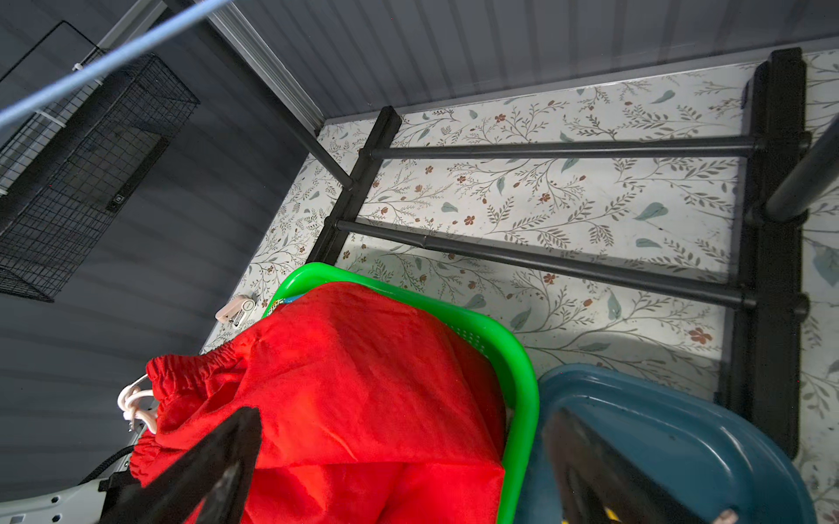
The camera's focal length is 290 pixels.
teleop check: sideways distance from claw to the basket seen at x=514, y=363 (m)? Answer in a sentence.
With respect to the gripper tips, the lateral displacement of the basket seen at x=514, y=363 is 0.091 m to the right.
Would a 0.08 m advance of the TCP along its approach vector fall short of the basket seen at x=514, y=363? Yes or no?
Yes.
